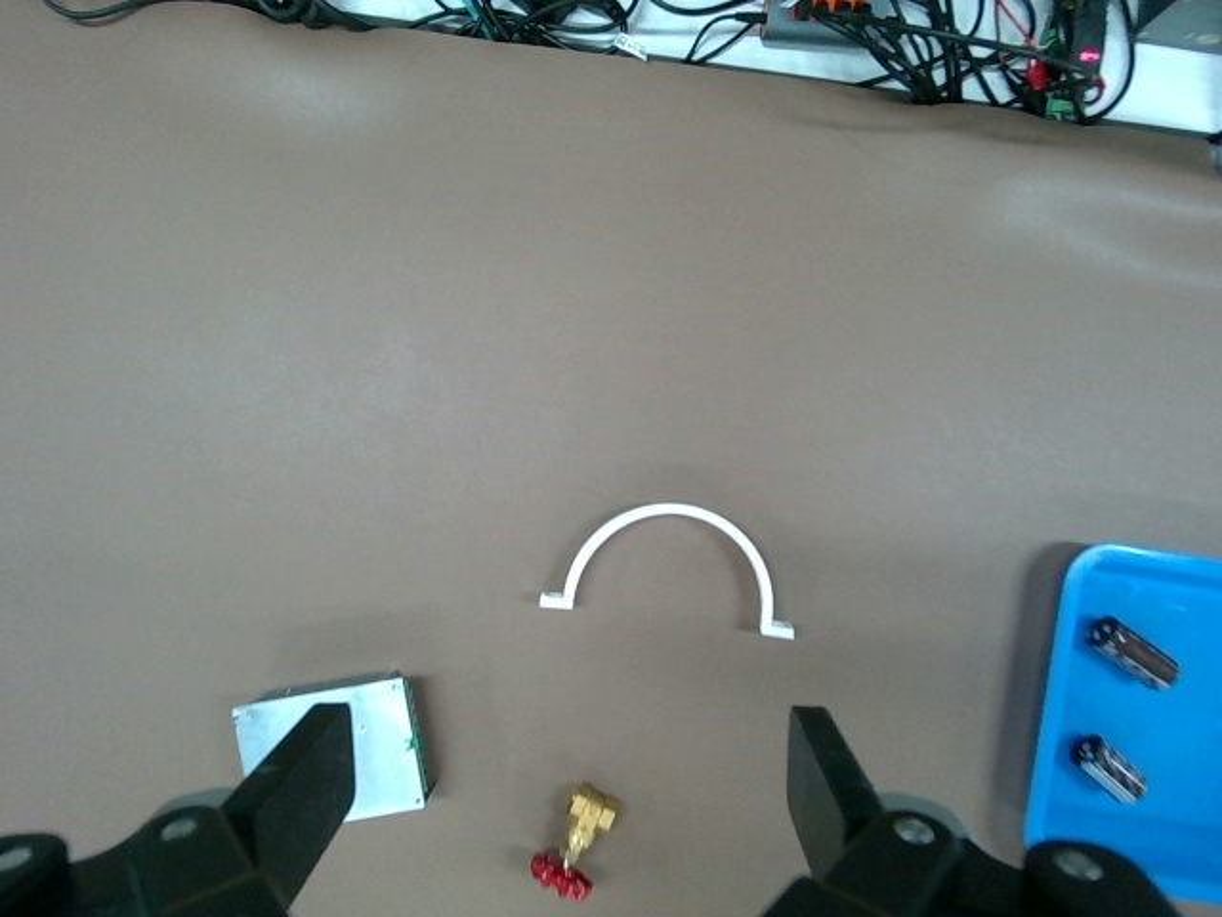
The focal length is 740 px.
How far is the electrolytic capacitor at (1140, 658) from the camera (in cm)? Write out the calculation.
Actual size ~ 7.1 cm
Edge pixels: (1095, 625), (1173, 682)
Size in pixels = sqrt((1173 - 1095)**2 + (682 - 625)**2) = 97 px
Distance = focal length * actual size / size in pixels = 740 * 7.1 / 97 = 54.2 cm
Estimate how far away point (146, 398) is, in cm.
58.7
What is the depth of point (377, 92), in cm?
59.3
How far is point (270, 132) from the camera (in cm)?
59.1
